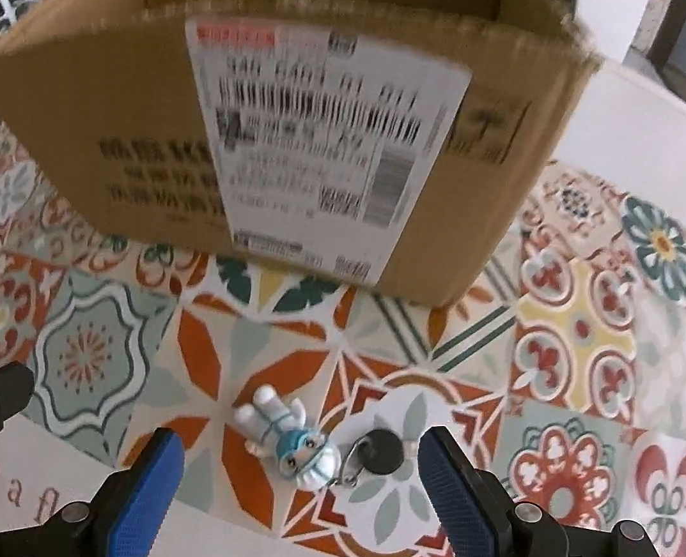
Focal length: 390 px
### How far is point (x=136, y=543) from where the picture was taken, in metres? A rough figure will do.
0.06 m

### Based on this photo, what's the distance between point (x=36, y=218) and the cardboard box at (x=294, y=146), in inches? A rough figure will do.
10 in

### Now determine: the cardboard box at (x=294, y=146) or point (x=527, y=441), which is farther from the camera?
point (x=527, y=441)

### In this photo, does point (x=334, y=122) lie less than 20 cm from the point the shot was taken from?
yep

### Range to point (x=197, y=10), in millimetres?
82 mm

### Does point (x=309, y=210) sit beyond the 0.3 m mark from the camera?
nope

